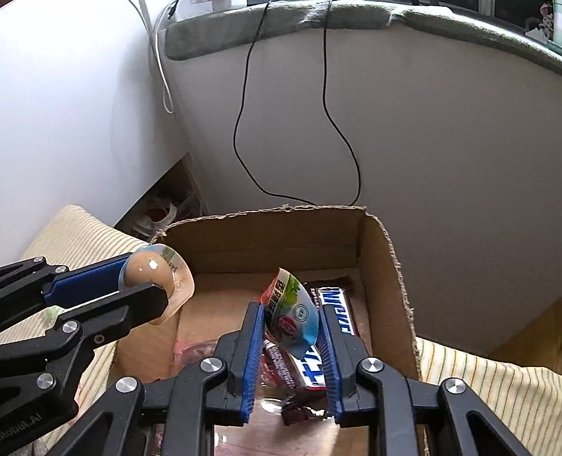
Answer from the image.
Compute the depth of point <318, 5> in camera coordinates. Roughly 0.285 m from the viewpoint.
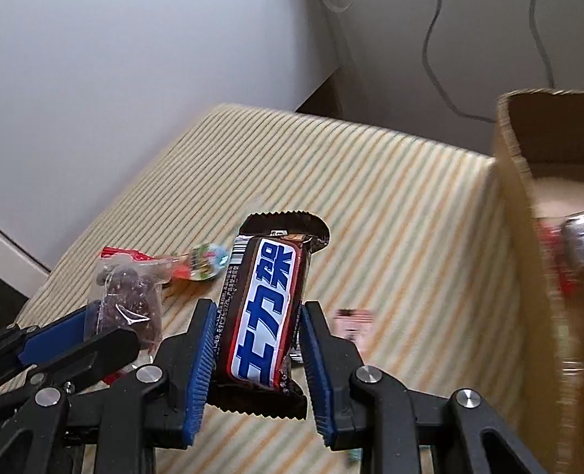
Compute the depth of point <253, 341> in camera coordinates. Roughly 0.108 m from the viewpoint.
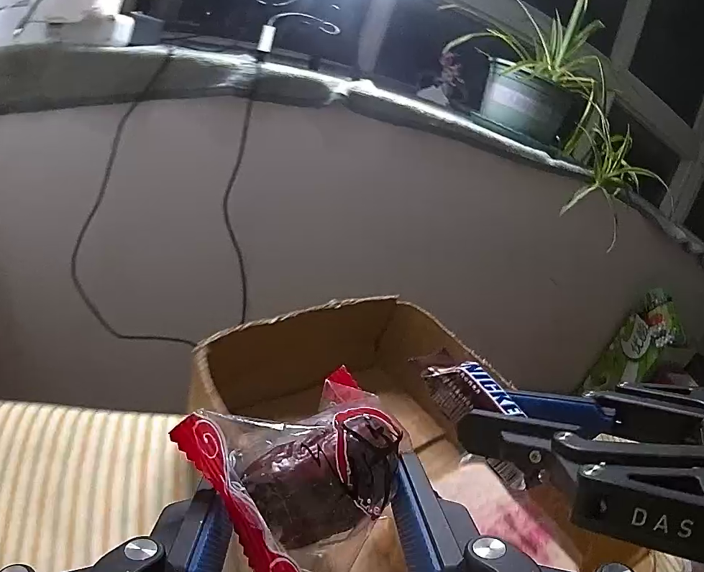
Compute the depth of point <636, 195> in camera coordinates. Roughly 0.699 m from the viewpoint.
